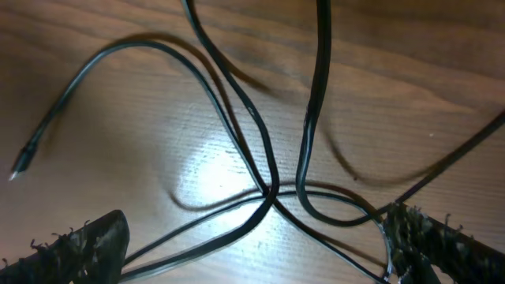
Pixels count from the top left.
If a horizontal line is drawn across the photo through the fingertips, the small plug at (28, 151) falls above it.
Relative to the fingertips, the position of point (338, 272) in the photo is lower.
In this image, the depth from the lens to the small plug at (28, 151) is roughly 21.1 cm.
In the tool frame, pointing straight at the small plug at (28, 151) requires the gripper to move down.
